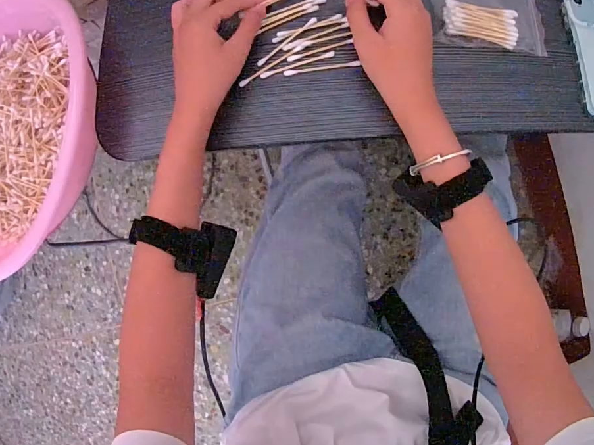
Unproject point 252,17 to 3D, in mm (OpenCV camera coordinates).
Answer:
(-43, -180, 323)

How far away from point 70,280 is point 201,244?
76.0 centimetres

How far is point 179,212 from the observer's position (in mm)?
315

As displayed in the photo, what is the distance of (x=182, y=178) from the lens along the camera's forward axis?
0.316 m

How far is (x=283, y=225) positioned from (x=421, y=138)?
0.274 m

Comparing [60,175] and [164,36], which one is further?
[164,36]

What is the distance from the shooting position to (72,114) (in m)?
0.326

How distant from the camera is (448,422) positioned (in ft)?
1.157

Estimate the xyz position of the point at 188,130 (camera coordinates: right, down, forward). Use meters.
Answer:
(-0.090, -0.073, 0.314)

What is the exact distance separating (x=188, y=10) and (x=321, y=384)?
388 mm

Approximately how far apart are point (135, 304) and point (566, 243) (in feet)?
2.536

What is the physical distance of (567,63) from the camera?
1.023 ft

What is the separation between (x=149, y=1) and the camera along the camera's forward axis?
358 millimetres

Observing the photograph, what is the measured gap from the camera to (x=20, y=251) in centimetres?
33.2

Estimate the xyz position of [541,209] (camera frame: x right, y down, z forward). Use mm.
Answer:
(512, -23, 740)

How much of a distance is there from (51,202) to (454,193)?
0.358 meters

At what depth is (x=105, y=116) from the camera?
0.368 m

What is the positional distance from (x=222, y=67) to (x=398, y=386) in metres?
0.347

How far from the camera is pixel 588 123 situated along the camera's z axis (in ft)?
1.035
